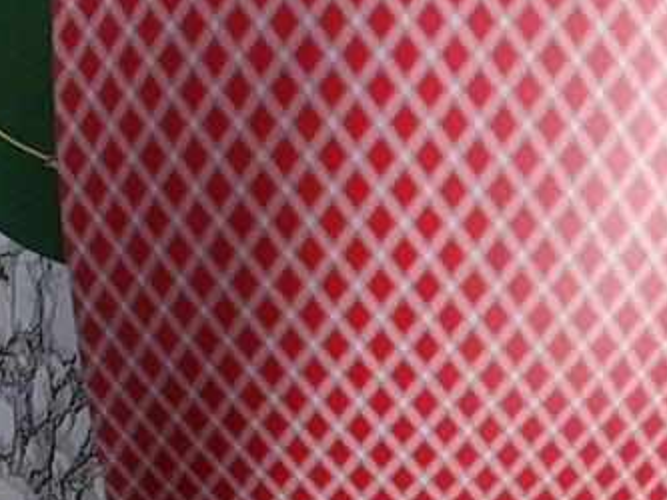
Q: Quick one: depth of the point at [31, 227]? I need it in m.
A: 0.252 m or so.
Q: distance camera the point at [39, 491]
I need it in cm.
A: I'd estimate 26.3 cm.
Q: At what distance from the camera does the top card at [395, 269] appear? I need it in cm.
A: Its depth is about 5.4 cm.
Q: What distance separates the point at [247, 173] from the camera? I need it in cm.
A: Depth: 5.3 cm.
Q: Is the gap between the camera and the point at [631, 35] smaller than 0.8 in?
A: No.
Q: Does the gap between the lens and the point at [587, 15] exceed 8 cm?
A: No.
